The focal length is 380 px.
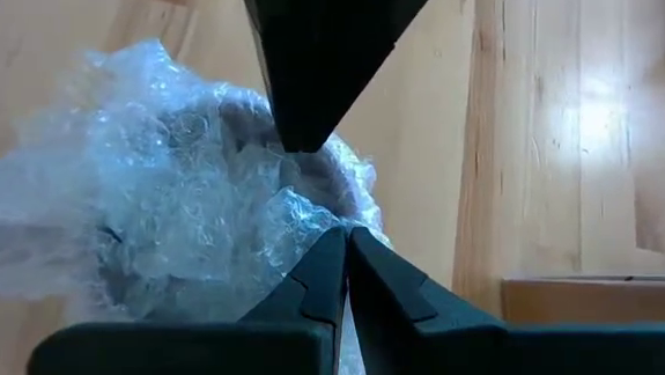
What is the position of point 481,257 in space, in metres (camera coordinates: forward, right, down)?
(0.179, 0.070, 0.033)

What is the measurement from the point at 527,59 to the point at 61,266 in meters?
0.235

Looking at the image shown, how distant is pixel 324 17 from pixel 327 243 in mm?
52

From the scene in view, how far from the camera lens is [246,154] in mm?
119

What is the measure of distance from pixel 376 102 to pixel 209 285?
0.389ft

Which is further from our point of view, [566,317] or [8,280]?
[566,317]

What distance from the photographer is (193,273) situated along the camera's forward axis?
0.107 metres

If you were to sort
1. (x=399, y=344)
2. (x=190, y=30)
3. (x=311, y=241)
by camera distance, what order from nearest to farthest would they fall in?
(x=399, y=344) < (x=311, y=241) < (x=190, y=30)

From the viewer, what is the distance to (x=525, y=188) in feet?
0.630

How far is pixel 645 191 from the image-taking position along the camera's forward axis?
21.0 centimetres

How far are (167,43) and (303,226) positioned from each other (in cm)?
11.9

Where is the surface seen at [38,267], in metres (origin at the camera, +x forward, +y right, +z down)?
(0.108, -0.088, 0.024)

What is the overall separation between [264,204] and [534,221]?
0.144m

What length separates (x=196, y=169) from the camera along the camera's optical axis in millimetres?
116

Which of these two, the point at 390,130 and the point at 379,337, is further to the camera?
the point at 390,130

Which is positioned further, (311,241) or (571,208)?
(571,208)

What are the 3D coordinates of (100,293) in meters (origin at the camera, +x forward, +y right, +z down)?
(0.108, -0.069, 0.031)

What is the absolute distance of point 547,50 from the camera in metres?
0.215

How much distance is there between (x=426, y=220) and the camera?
17.6cm

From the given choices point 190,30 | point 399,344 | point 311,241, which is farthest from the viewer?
point 190,30

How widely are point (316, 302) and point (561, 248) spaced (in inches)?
6.75

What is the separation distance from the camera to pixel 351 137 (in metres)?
0.178

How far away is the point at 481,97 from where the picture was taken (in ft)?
0.650
